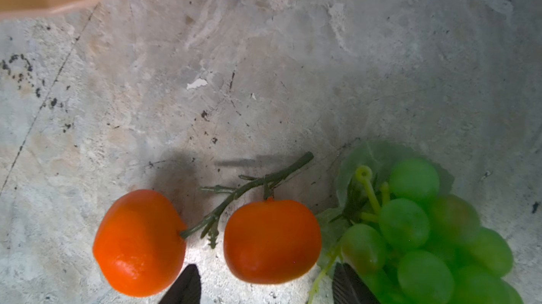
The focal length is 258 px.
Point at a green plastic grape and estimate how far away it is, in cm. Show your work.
Pixel: (424, 255)
Opposite edges: (408, 296), (443, 261)
Span in the image = √((443 - 408)² + (296 - 261)²) = 49 px
Physical span ≈ 1.7 cm
Depth = focal length · physical span / span in the image = 258 · 1.7 / 49 = 9.0 cm
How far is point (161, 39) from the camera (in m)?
0.142
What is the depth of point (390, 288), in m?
0.101
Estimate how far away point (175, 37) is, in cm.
14.1
